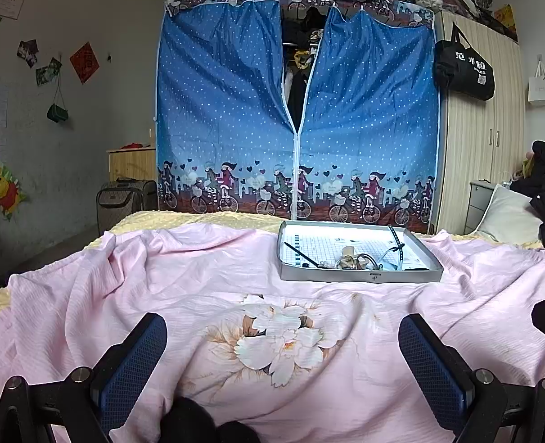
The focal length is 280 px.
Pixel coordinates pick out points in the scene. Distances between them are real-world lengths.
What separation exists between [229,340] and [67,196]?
2.416 meters

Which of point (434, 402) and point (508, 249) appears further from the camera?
point (508, 249)

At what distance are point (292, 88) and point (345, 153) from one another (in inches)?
16.71

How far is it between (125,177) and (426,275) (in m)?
1.743

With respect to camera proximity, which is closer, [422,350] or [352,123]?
[422,350]

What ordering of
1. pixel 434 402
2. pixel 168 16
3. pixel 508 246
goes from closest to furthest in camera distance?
pixel 434 402, pixel 508 246, pixel 168 16

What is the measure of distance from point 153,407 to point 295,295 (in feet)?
1.009

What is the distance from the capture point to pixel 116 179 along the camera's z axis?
161.2 cm

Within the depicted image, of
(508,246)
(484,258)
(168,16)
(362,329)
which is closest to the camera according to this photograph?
(362,329)

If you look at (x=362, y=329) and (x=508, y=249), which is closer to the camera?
(x=362, y=329)

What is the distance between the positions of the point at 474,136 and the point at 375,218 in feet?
2.650

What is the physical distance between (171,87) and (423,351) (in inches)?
61.81

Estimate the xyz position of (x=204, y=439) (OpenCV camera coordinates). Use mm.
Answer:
(-62, 189, 181)

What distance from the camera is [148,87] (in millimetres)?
2636

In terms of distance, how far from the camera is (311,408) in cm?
21.4

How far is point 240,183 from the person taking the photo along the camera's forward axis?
4.524 feet

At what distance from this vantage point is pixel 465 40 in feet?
3.339

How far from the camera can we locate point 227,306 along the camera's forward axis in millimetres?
320

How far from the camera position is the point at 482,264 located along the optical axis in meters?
0.520

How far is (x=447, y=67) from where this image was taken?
3.428 ft

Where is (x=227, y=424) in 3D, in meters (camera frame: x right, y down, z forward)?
(-0.043, 0.187, 0.203)

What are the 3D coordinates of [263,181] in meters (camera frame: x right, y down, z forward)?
(-0.045, -0.199, 1.359)

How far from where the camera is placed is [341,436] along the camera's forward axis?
18.5cm
